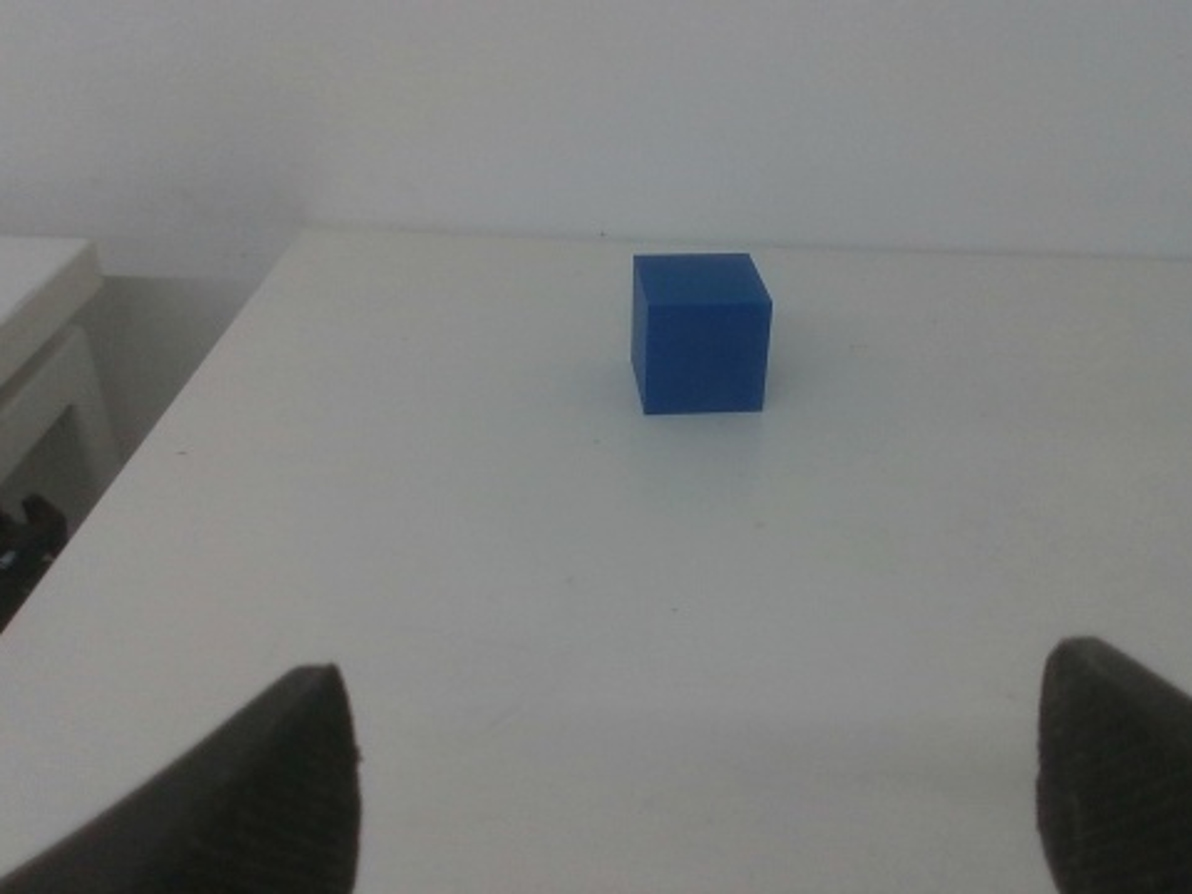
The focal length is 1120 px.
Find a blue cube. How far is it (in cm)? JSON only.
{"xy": [701, 299], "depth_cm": 44.5}
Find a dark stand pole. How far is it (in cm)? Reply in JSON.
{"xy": [6, 550], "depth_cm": 46.7}
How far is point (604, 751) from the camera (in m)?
0.318
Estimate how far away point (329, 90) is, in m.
0.591
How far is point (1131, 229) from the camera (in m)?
0.621
